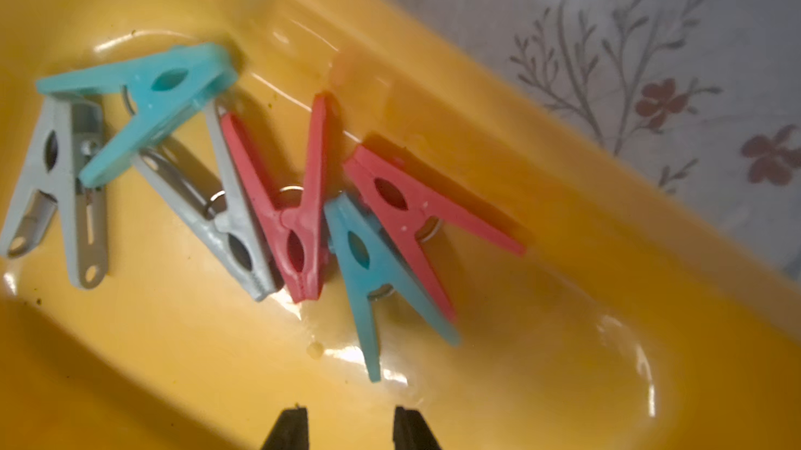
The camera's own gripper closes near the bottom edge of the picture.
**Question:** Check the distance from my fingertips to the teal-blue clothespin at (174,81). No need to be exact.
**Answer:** Distance is 10 centimeters.

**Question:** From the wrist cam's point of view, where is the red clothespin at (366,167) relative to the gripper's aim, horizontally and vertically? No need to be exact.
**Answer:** Move 0 centimeters right and 6 centimeters up.

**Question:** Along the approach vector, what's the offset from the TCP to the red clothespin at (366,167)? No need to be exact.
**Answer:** Approximately 3 centimeters.

